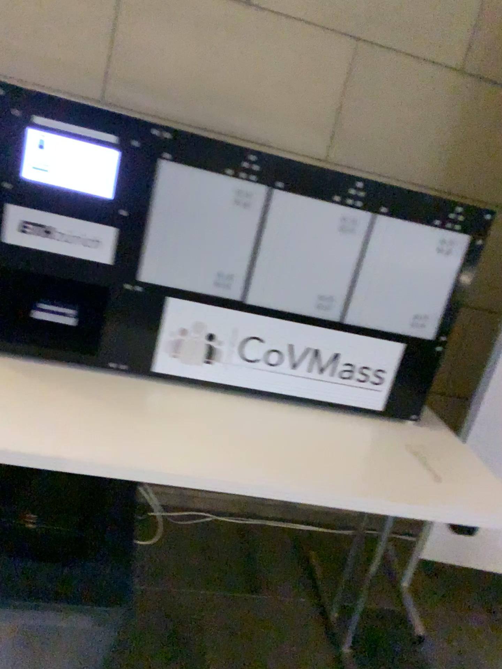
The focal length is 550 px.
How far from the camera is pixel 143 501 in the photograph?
6.19 feet

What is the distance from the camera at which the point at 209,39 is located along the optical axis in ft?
5.74

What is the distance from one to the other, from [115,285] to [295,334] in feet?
1.29

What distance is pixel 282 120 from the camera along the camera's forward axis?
73.5 inches

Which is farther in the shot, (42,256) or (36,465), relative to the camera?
(42,256)

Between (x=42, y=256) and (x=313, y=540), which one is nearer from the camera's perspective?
(x=42, y=256)

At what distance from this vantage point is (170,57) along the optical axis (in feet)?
5.74

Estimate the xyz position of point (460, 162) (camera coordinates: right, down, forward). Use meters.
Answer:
(0.76, -0.60, 2.00)

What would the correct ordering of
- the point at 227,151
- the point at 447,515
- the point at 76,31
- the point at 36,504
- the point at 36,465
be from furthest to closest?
1. the point at 76,31
2. the point at 36,504
3. the point at 227,151
4. the point at 447,515
5. the point at 36,465

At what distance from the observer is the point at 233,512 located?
1963 millimetres

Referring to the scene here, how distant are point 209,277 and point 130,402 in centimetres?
30

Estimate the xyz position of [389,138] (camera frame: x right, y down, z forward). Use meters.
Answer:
(0.49, -0.66, 1.93)

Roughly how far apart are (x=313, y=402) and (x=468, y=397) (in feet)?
3.52

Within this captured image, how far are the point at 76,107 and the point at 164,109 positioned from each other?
0.84 m

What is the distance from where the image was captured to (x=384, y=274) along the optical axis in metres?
1.20

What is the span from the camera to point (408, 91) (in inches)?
74.6

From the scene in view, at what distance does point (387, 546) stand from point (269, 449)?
107cm

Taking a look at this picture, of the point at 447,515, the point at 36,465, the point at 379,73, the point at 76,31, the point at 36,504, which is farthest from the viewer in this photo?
the point at 379,73

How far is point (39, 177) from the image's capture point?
1.03m

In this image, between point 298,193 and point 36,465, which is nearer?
point 36,465

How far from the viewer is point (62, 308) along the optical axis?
3.85 ft

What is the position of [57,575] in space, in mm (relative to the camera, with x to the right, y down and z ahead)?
(-384, 494, 1104)

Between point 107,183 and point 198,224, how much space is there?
19 cm
